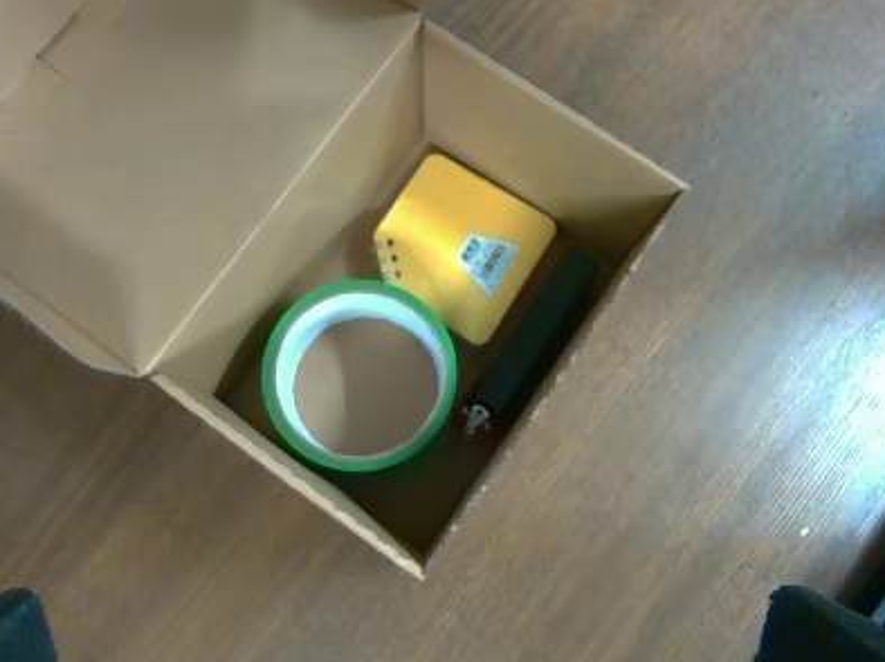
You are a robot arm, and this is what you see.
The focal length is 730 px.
Query: How far is the hollow green tape roll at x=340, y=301 beyond where the jaws currently end, along the gripper axis? Use cm. Answer in a sentence.
Result: The axial distance from the jaws to the hollow green tape roll is 25.6 cm.
Query: If I wanted my jaws lined up with the hollow green tape roll, how far would I slide sideways? Use cm. Answer in a sentence.
Result: Centering the tool tip on the hollow green tape roll calls for a sideways translation of 3.6 cm to the left.
Query: Compute the distance along the gripper's forward axis from the finger tips to the yellow notepad. Use cm. Answer in a sentence.
Result: In the pointing direction, the distance still to close between the jaws and the yellow notepad is 30.1 cm.
Query: lateral delta fingertips to the yellow notepad
Use cm. Answer in a sentence.
Result: The lateral shift required before the jaws line up with the yellow notepad is 2.4 cm to the right.
